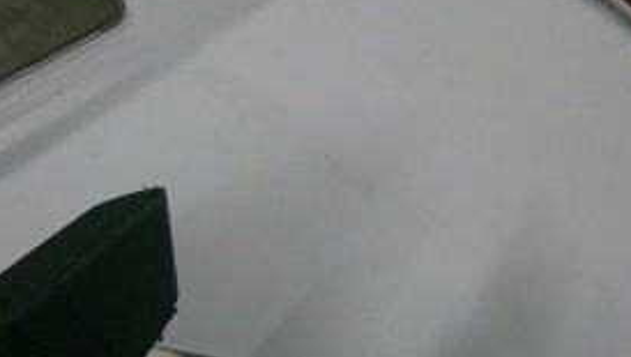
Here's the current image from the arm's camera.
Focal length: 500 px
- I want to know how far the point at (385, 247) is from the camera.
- 142 mm
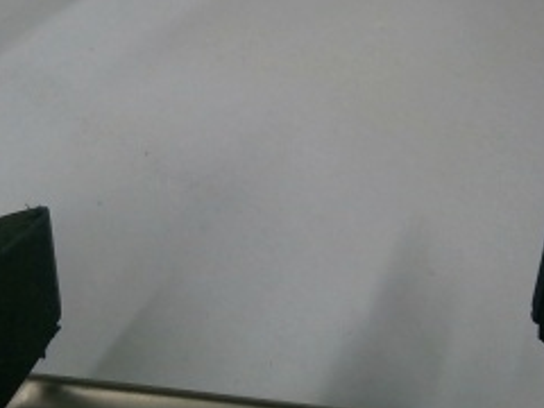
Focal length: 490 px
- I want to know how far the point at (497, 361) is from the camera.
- 130 mm
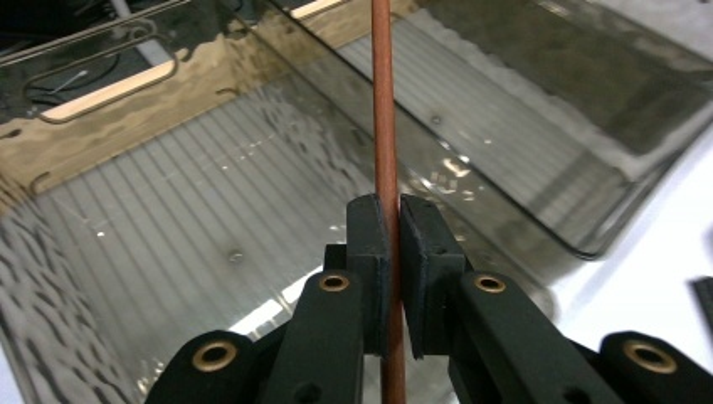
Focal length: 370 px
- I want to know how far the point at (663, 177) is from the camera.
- 171 mm
